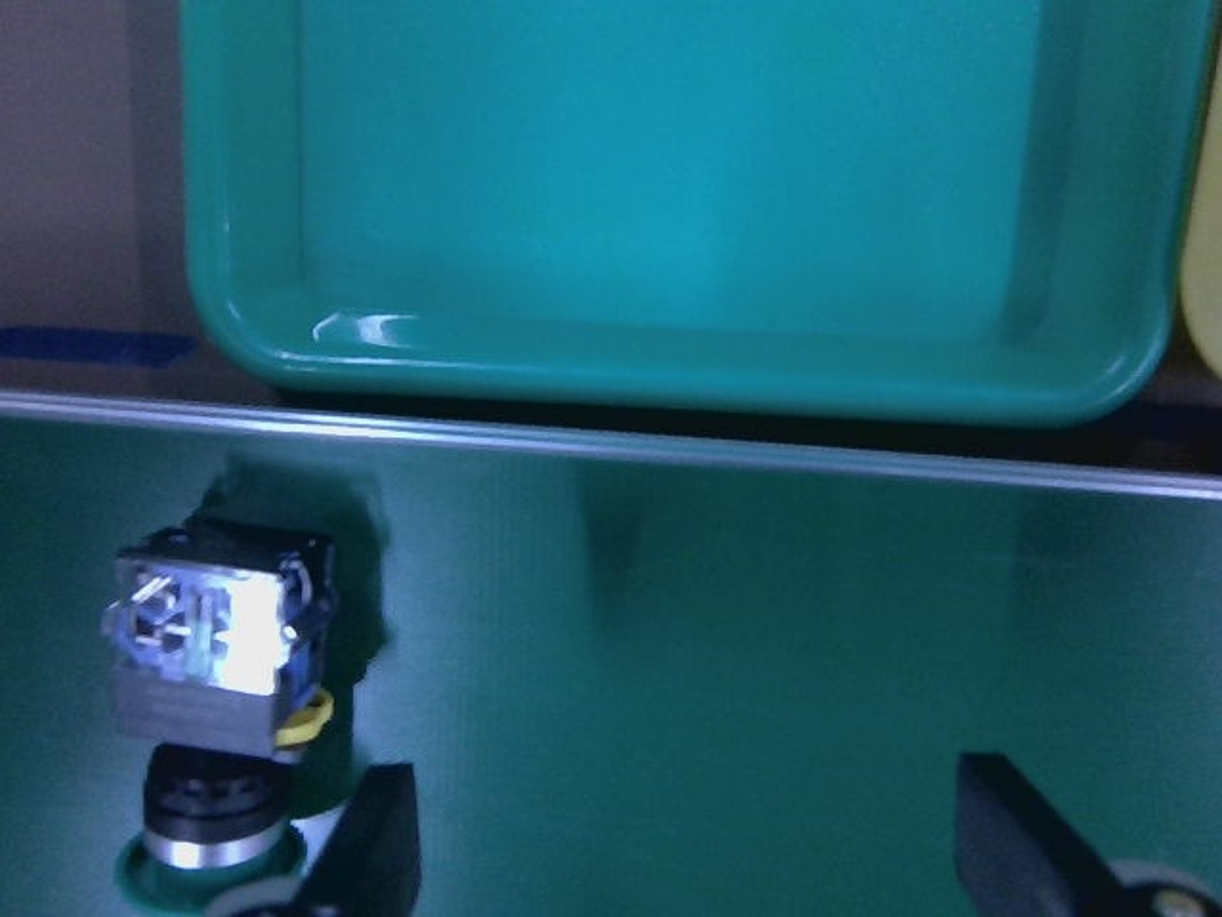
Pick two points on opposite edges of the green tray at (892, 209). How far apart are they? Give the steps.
Real size ≈ 24.9 cm
Opposite edges: (189, 212), (1179, 212)
Size in pixels = 1179 - 189 = 990 px
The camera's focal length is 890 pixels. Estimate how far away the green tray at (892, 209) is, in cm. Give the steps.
Depth = focal length * real size / size in pixels = 890 * 24.9 / 990 = 22.4 cm
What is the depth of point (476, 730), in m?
0.20
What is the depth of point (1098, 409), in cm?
22.9
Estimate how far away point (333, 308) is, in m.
0.25
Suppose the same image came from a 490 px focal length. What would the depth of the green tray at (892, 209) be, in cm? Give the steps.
Depth = focal length * real size / size in pixels = 490 * 24.9 / 990 = 12.3 cm
